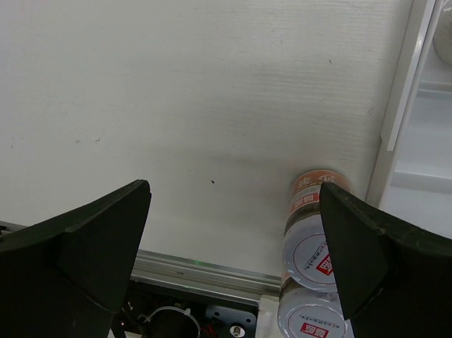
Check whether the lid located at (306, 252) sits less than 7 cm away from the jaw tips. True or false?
False.
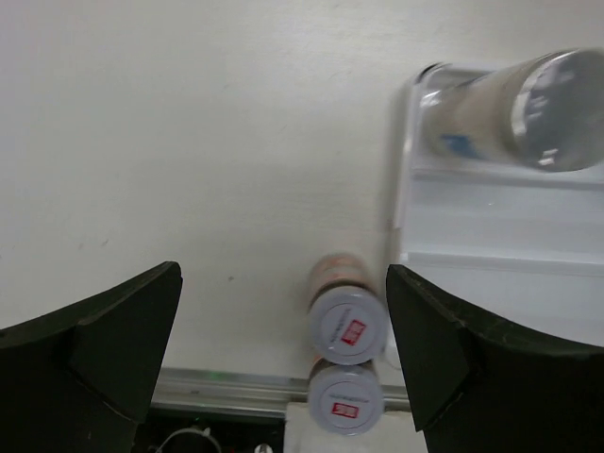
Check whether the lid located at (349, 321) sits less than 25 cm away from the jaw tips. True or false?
True.
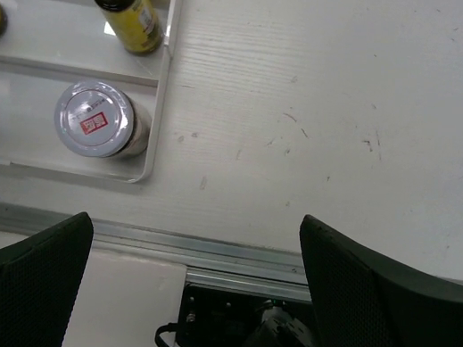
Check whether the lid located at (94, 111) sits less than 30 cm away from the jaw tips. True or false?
True.
